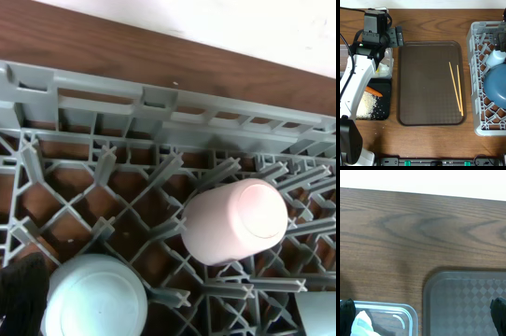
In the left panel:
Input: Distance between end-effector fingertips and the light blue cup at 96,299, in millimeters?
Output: about 111 millimeters
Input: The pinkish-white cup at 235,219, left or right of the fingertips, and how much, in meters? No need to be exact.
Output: 0.02 meters to the right
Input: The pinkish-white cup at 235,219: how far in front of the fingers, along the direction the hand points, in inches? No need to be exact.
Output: about 5 inches
